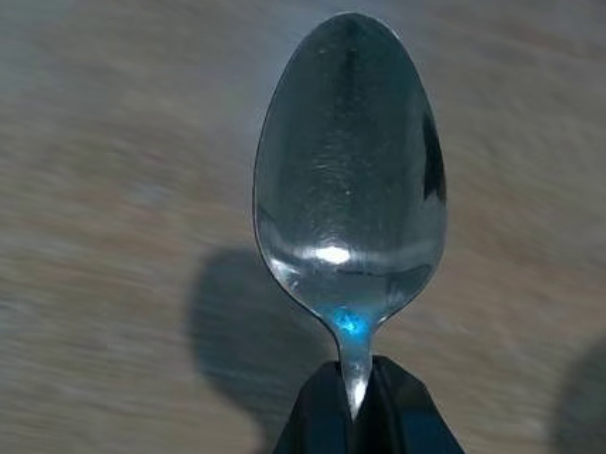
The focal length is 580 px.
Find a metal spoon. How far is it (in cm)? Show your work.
Location: (351, 171)
Edge pixels: (254, 198), (445, 198)
Size in pixels = 445 - 254 = 191 px
True size ~ 4.0 cm
Depth = focal length * true size / size in pixels = 580 * 4.0 / 191 = 12.1 cm
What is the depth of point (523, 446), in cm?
14.6
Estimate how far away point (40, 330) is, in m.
0.139
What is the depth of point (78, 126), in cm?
18.8
